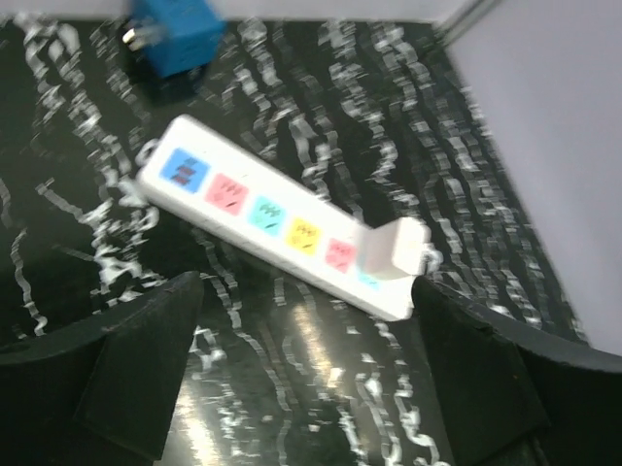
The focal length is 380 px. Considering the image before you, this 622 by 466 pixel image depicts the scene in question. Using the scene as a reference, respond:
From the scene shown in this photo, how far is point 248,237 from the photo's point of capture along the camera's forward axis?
347 mm

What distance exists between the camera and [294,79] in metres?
0.466

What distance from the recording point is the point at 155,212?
1.118ft

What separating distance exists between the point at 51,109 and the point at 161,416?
0.322 meters

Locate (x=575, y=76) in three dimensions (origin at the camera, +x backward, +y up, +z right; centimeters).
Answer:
(-57.1, 24.5, 40.2)

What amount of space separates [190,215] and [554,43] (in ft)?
1.993

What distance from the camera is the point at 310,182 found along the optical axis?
0.434 metres

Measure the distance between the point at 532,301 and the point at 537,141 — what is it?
0.275 meters

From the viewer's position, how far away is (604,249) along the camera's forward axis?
2.020 ft

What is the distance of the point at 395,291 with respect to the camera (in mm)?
411

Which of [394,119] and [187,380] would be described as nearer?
[187,380]

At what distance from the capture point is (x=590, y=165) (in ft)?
1.947

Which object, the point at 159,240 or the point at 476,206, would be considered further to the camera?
the point at 476,206

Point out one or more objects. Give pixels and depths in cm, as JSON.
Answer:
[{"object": "white power strip", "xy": [260, 216], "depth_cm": 35.7}, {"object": "blue cube", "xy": [176, 33], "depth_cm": 33.4}, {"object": "white plug", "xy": [394, 254], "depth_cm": 35.2}]

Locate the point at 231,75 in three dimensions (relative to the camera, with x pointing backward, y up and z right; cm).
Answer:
(-42.2, 18.1, -9.0)

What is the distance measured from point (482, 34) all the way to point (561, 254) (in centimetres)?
40.6

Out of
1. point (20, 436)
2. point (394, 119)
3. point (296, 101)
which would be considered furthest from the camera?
point (394, 119)

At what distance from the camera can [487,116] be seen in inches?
25.95
